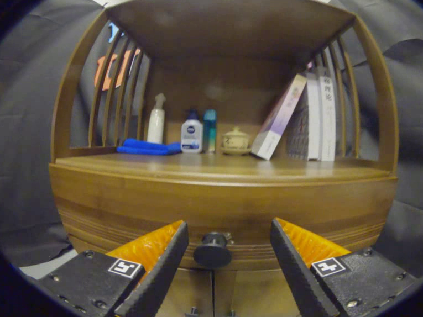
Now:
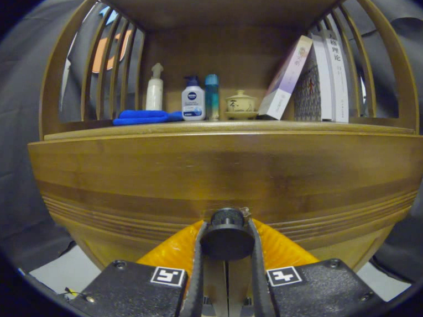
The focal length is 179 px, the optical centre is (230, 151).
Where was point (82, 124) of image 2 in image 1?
[89, 150]
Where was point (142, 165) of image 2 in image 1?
[147, 202]
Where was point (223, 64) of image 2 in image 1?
[222, 97]
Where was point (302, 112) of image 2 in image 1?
[292, 150]
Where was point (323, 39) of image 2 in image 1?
[317, 77]
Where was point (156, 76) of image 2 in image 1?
[158, 106]
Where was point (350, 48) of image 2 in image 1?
[342, 85]
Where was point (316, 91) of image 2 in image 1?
[305, 131]
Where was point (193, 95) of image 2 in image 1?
[192, 129]
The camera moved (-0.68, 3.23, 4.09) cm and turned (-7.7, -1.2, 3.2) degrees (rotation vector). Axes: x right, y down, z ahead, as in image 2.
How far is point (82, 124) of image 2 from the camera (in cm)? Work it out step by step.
Same point in image 1: (89, 150)
Lens distortion: too large to triangulate
Depth ~ 23.8 cm
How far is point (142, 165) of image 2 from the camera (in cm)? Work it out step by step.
Same point in image 1: (147, 202)
Lens distortion: too large to triangulate
Depth ~ 14.8 cm
